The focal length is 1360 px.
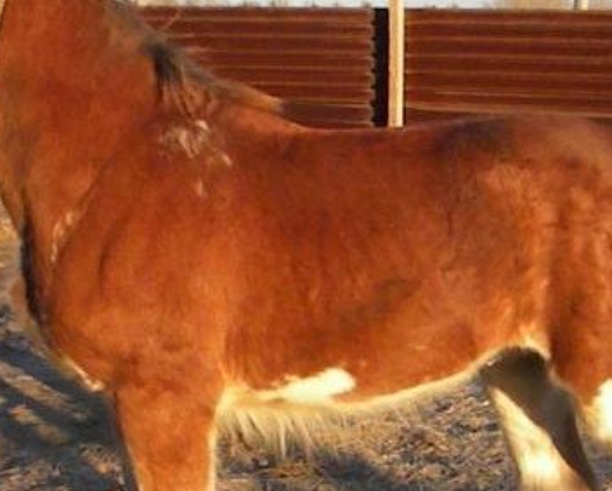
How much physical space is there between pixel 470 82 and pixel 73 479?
337 inches

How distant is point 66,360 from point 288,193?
2.56 ft

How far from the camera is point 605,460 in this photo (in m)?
6.32

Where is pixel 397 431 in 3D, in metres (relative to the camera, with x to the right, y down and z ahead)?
(0.47, 0.94, 6.89)

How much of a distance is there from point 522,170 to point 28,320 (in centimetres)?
146

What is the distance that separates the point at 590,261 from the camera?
3841 mm

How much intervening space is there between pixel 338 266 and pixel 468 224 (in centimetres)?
38

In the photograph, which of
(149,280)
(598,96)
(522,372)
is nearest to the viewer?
(149,280)

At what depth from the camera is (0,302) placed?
31.8 ft

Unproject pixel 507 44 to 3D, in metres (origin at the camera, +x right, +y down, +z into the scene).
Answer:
(1.99, -1.98, 13.63)

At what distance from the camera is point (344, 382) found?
12.8ft

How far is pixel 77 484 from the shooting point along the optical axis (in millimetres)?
6167

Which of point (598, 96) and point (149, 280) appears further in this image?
point (598, 96)

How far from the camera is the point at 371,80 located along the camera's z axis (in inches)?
575

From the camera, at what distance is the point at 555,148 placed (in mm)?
3931

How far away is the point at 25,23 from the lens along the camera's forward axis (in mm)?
3874

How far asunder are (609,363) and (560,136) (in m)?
0.67

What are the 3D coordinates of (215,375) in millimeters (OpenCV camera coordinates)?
(-249, 359, 3757)

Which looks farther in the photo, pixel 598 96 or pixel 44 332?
pixel 598 96

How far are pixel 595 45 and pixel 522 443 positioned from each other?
9.21 meters

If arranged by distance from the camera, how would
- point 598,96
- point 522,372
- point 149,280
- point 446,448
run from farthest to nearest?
point 598,96 → point 446,448 → point 522,372 → point 149,280

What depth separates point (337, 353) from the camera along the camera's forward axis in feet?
12.6

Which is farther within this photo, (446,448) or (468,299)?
(446,448)
